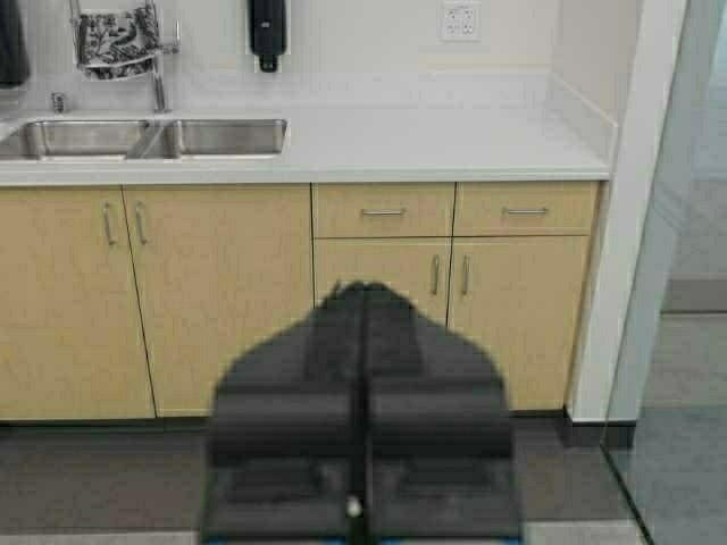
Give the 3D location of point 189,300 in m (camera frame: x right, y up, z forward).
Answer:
(-0.493, -0.107, 1.733)

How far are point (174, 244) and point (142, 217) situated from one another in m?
0.093

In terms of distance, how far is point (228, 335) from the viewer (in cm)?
178.0

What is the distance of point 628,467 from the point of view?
1832 millimetres

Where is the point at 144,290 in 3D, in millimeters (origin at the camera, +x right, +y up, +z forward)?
(-594, -82, 1717)

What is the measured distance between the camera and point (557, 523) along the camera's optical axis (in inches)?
66.37

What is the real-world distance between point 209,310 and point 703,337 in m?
1.137

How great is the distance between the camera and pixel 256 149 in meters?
1.995

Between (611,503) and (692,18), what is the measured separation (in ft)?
3.668

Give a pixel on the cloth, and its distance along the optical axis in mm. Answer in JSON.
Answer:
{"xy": [117, 40], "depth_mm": 1837}

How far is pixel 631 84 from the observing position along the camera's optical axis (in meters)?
1.561

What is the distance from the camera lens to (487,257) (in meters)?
1.724

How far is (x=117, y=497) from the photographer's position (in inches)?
69.15

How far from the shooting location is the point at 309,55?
2.014m

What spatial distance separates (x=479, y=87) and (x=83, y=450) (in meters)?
1.460
